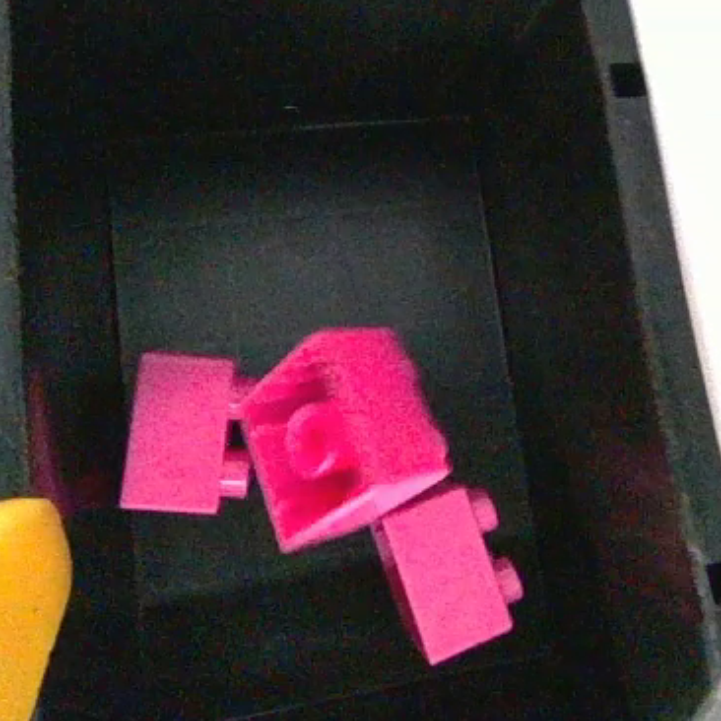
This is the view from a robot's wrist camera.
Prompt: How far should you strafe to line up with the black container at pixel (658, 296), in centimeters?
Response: right by 4.3 centimeters

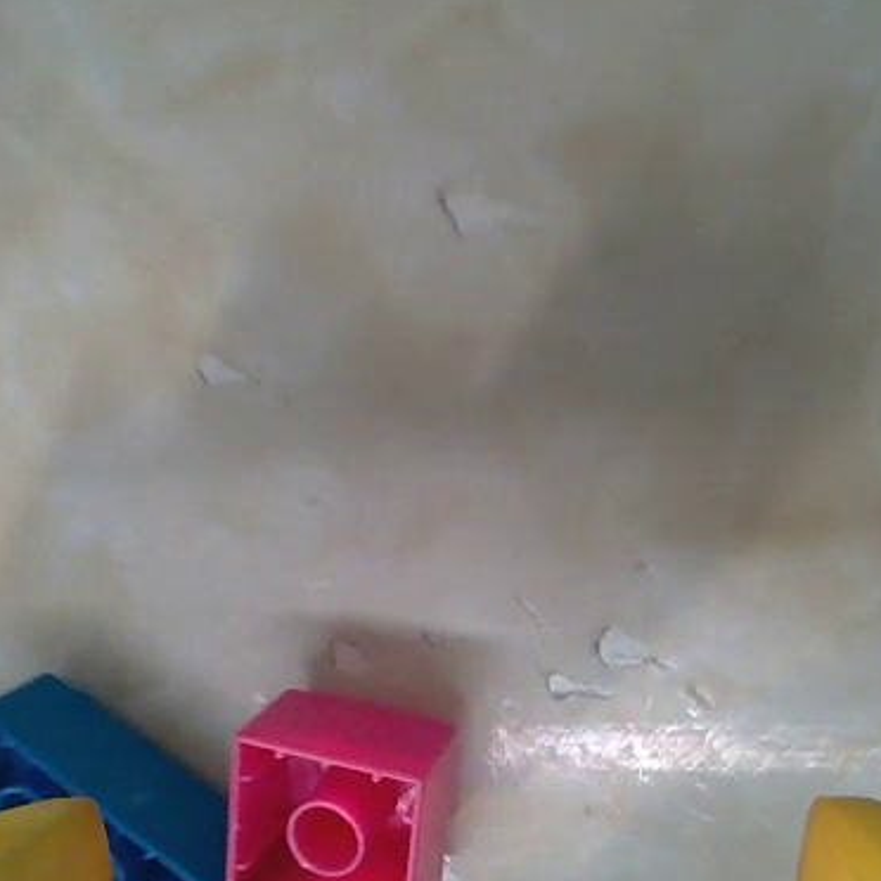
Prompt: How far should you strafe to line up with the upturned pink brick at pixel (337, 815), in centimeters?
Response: left by 1.9 centimeters

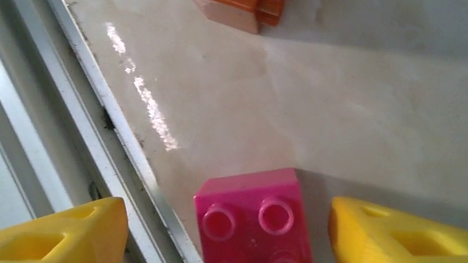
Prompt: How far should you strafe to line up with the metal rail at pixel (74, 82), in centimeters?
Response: left by 6.4 centimeters

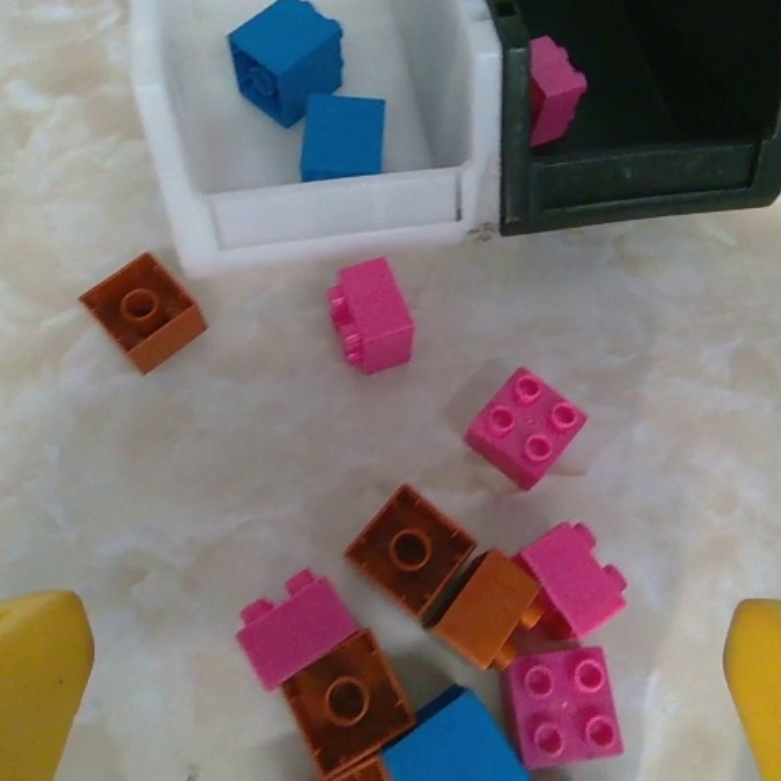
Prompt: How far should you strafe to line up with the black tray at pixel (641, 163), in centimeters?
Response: right by 9.2 centimeters

